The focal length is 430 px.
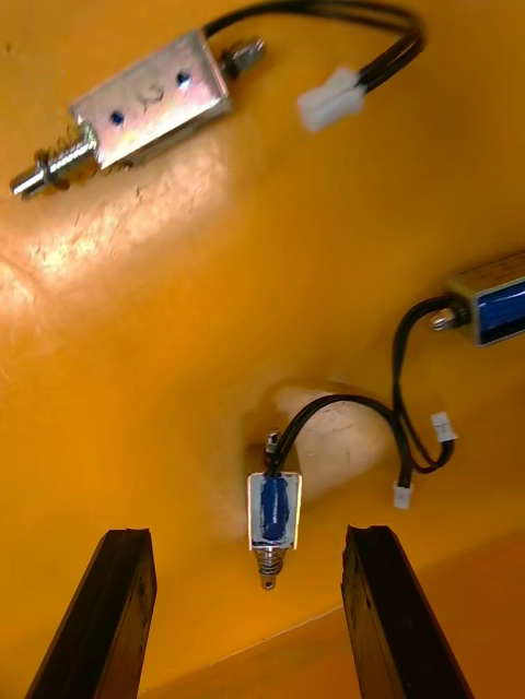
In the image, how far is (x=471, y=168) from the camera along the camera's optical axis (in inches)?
4.06

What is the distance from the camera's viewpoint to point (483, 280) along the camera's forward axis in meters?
0.102

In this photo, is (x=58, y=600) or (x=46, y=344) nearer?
(x=46, y=344)

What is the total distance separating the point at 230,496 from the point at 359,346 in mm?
64

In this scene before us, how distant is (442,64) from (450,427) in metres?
0.094

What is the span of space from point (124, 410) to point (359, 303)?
0.241ft

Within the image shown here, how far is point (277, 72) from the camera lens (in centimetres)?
9.5

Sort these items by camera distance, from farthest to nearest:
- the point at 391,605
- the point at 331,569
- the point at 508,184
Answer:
the point at 331,569
the point at 508,184
the point at 391,605

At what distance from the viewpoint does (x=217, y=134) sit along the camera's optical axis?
99mm

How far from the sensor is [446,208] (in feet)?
0.349

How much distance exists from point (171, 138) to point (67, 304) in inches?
2.03

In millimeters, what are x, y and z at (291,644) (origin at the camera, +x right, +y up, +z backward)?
(15, -115, -160)

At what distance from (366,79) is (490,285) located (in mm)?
59

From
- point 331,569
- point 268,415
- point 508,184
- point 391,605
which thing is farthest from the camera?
point 331,569

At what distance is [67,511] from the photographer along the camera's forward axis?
0.139 metres

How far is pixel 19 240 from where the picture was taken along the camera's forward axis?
0.107 metres

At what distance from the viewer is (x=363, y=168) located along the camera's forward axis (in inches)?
4.04

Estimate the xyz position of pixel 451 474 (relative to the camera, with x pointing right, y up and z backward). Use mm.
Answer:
(64, -44, -137)

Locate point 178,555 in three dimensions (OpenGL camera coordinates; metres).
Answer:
(-0.025, -0.075, -0.147)

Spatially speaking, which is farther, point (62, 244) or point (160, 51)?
point (62, 244)

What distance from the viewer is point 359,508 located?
141mm

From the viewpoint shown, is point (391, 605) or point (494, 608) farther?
point (494, 608)

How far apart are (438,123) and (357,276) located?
40 millimetres
